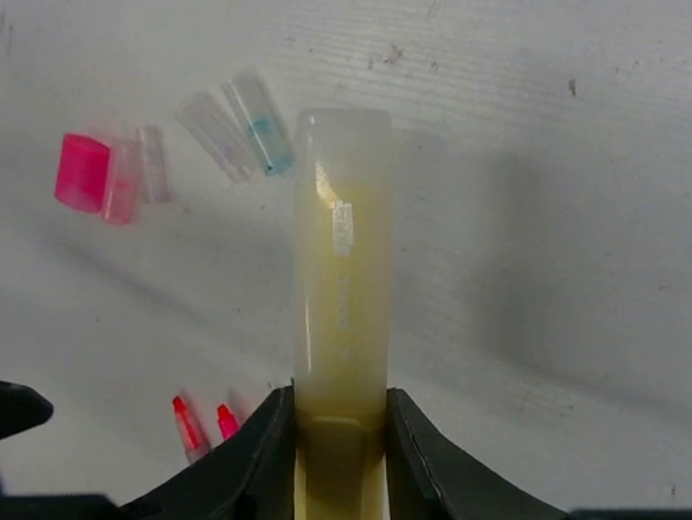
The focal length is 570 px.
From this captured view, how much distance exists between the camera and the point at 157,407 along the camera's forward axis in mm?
280

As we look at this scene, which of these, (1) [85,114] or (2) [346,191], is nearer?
(2) [346,191]

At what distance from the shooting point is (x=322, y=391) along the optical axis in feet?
0.44

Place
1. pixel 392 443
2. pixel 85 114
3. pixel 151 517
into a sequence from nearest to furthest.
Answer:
pixel 151 517 → pixel 392 443 → pixel 85 114

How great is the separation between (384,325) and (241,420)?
14.2 cm

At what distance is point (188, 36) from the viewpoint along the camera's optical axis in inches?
9.21

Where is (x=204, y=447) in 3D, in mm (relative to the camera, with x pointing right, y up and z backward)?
(-68, -89, -264)

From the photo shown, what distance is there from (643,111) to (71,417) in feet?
1.03

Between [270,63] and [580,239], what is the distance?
129 mm

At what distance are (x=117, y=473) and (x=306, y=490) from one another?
21.3 cm

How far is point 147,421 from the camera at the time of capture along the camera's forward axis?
28.5 centimetres

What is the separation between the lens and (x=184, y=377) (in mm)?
266

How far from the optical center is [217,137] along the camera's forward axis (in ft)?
0.77

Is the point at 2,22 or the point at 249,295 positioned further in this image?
the point at 2,22

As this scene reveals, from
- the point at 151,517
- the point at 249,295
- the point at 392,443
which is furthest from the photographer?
the point at 249,295

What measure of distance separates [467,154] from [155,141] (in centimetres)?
14.0

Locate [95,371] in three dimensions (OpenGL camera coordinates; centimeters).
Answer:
(-13.4, -6.0, -29.8)

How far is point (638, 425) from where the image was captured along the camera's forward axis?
0.17 meters

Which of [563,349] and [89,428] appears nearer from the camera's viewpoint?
[563,349]

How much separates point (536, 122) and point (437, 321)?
0.242 ft

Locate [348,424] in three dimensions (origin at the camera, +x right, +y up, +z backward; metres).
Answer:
(0.000, -0.040, -0.134)

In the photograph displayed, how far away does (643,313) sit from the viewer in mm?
170

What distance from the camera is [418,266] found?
20.2 cm
